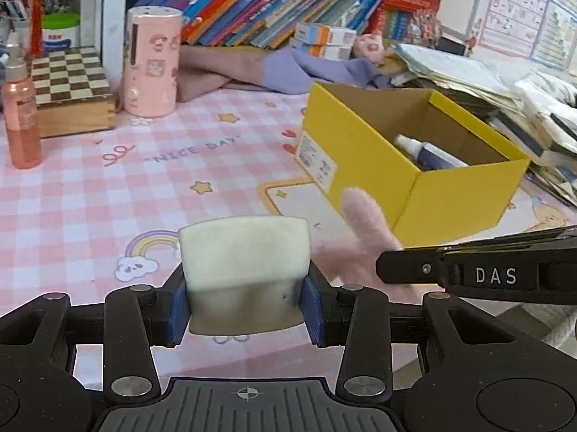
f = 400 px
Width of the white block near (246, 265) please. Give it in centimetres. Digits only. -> 4
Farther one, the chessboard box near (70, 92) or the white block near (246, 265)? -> chessboard box
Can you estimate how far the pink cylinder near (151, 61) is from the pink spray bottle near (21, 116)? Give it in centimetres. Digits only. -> 22
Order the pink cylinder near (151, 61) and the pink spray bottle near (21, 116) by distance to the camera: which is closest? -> pink spray bottle
